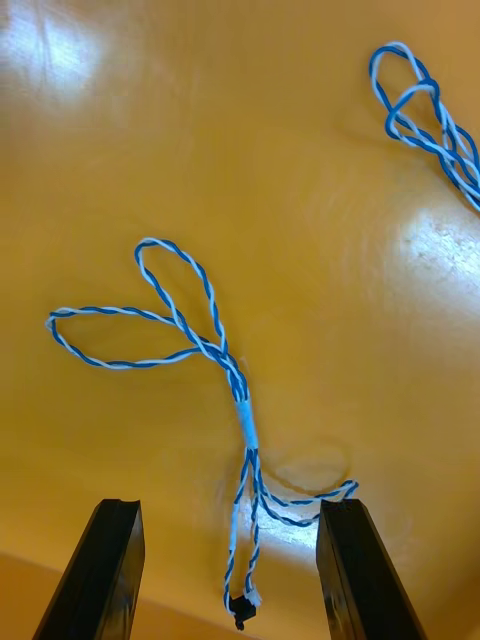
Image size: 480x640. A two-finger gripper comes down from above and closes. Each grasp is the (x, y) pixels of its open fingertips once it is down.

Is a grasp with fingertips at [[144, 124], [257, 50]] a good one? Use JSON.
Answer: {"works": false, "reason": "misses"}

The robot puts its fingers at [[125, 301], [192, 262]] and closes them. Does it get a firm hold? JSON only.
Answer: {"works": true}

